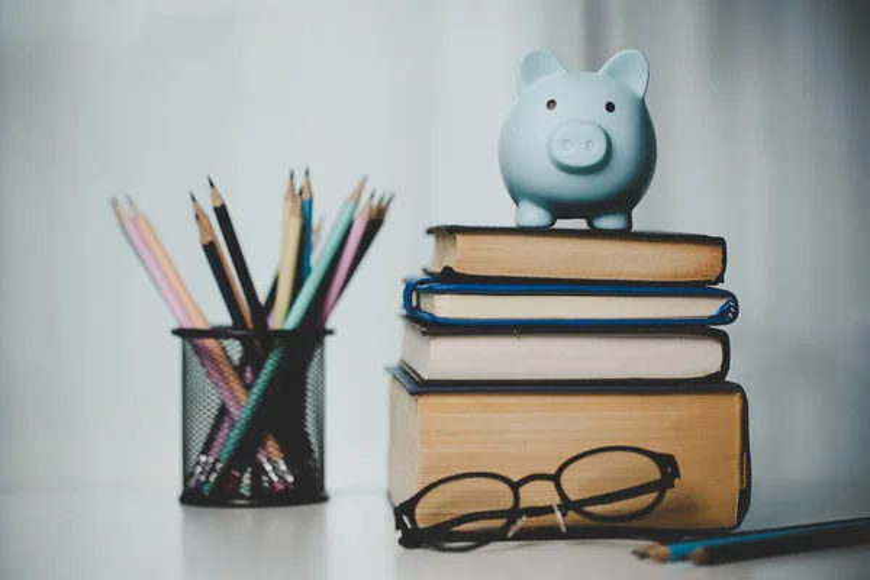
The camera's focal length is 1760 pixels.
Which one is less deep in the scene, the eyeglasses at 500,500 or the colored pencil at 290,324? Looks like the eyeglasses.
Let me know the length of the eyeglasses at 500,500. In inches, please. I'd put the eyeglasses at 500,500 at 5.2 in.
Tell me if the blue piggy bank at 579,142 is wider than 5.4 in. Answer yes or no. No.
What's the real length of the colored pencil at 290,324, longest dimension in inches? I make the colored pencil at 290,324 about 7.5 in.
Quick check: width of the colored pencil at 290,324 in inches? About 0.3 in across.
